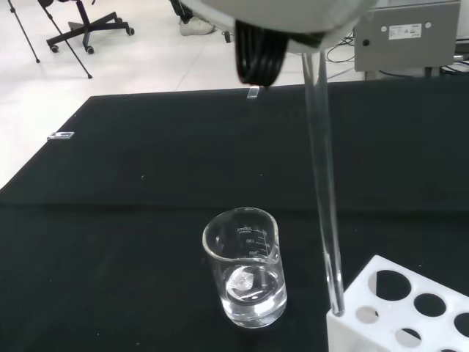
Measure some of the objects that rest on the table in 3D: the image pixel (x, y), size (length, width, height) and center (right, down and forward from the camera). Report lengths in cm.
glass beaker: [241, 245], [7.0, 6.5, 10.0], [1.2, 8.9, 41.9] cm

